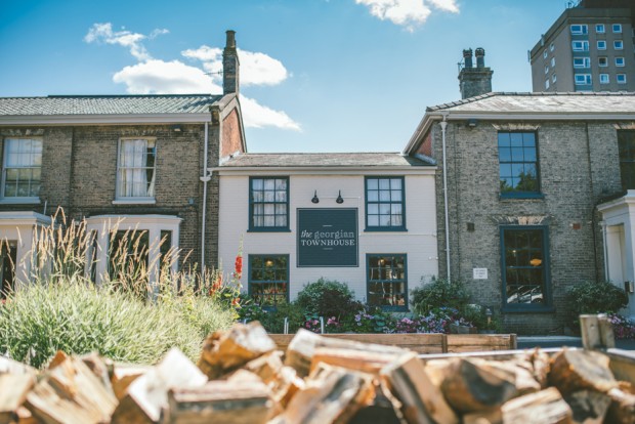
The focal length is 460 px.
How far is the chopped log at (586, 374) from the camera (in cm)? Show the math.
Opposite edges: (548, 378), (614, 375)
Actual size ≈ 36.2 cm
Size in the image = √((614 - 548)² + (378 - 375)²) = 66 px
Distance from the camera = focal length × actual size / size in the image = 460 × 36.2 / 66 = 252.3 cm
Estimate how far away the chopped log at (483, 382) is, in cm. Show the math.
Opposite edges: (439, 386), (515, 386)
Actual size ≈ 35.5 cm
Size in the image = 515 - 439 = 76 px
Distance from the camera = focal length × actual size / size in the image = 460 × 35.5 / 76 = 214.9 cm
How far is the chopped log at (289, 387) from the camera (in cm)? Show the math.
Opposite edges: (296, 372), (273, 399)
Actual size ≈ 18.4 cm
Size in the image = √((296 - 273)² + (399 - 372)²) = 35 px
Distance from the camera = focal length × actual size / size in the image = 460 × 18.4 / 35 = 241.8 cm
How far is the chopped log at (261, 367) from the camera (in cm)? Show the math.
Opposite edges: (281, 351), (261, 380)
Actual size ≈ 19.0 cm
Size in the image = √((281 - 261)² + (380 - 351)²) = 35 px
Distance from the camera = focal length × actual size / size in the image = 460 × 19.0 / 35 = 249.7 cm
